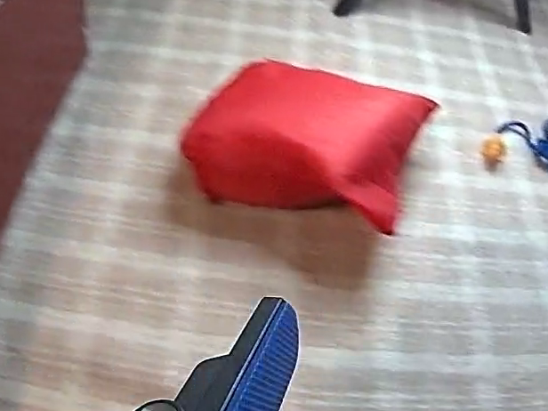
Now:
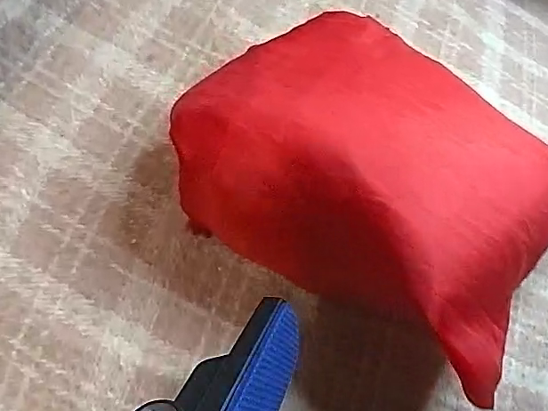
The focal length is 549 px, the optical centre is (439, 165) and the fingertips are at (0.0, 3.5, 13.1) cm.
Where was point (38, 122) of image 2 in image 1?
[105, 181]
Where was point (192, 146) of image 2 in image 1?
[196, 160]
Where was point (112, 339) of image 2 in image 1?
[183, 269]
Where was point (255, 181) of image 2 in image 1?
[238, 166]
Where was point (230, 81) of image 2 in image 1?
[203, 120]
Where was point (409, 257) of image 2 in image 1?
[336, 177]
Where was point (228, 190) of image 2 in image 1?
[224, 176]
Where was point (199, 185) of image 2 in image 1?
[207, 178]
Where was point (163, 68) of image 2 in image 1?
[164, 131]
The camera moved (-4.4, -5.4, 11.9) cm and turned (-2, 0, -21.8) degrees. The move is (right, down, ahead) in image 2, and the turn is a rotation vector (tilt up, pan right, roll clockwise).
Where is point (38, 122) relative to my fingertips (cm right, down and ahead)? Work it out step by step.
In image 1: (105, 181)
Lens distortion: too large to triangulate
Depth ~ 13.5 cm
Right of the camera ~ -12.3 cm
Down from the camera ~ -1.3 cm
From the fingertips = (right, down, depth) - fingertips = (-12.3, -1.3, 13.5) - (0.0, 3.5, 13.1) = (-12.3, -4.8, 0.4) cm
Between the fingers? no
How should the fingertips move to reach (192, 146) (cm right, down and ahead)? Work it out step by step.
In image 1: (196, 160)
Lens distortion: too large to triangulate
Depth ~ 12.9 cm
Right of the camera ~ -6.3 cm
Down from the camera ~ -0.5 cm
From the fingertips = (right, down, depth) - fingertips = (-6.3, -0.5, 12.9) - (0.0, 3.5, 13.1) = (-6.3, -4.0, -0.2) cm
Between the fingers? no
